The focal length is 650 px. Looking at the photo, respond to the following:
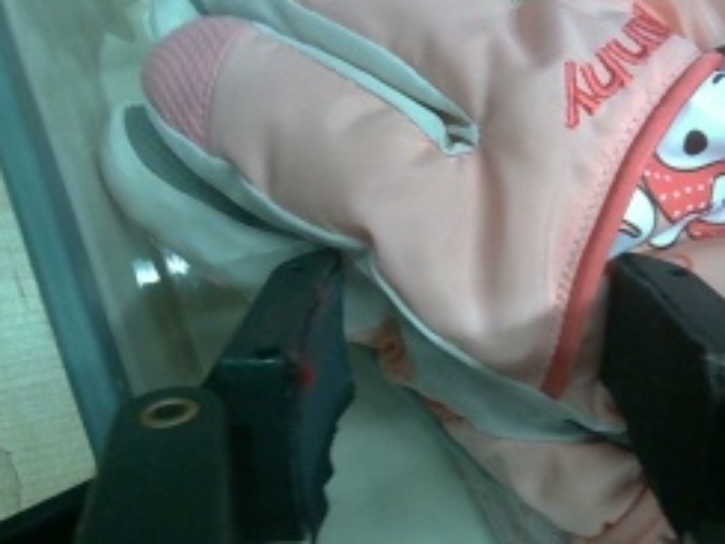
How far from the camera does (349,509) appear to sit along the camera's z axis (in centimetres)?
16.1

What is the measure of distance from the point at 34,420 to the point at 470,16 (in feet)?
0.455

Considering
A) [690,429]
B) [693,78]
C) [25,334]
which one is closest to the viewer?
[690,429]

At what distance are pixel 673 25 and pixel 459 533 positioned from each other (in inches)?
4.99

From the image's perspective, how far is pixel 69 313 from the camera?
0.285 feet

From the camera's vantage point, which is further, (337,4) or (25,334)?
(25,334)

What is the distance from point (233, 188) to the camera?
9.3cm

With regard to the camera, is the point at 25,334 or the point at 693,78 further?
the point at 25,334

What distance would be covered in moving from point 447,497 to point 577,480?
8.2cm

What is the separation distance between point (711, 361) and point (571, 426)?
0.031 meters

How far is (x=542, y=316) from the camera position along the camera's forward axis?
0.079m

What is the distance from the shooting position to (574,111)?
0.255 feet

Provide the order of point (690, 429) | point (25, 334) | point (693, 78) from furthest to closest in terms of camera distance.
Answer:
point (25, 334), point (693, 78), point (690, 429)

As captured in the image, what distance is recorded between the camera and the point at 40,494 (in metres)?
0.156

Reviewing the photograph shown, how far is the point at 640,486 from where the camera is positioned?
85 mm

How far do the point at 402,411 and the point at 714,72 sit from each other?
11.2 cm

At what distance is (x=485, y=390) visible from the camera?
0.296 ft

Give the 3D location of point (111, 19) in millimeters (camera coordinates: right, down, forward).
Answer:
(-69, -70, 186)

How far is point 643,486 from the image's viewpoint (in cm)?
8.4

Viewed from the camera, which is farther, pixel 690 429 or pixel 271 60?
pixel 271 60

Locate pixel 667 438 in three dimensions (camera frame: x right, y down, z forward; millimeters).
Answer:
(34, 19, 69)

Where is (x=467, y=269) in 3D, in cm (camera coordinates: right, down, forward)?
(1.3, 0.0, 7.9)

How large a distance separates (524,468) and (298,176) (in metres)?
0.054
